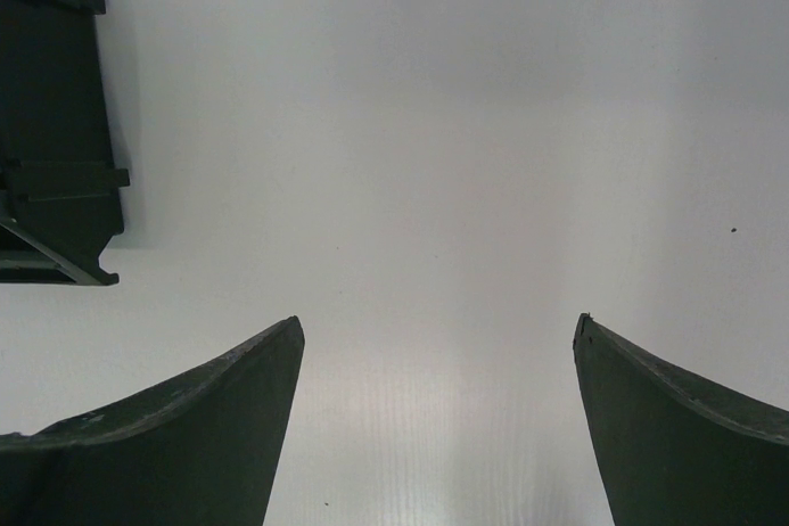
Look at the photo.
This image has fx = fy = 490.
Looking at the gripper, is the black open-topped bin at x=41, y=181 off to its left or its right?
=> left
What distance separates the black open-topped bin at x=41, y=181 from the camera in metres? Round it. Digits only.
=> 0.22
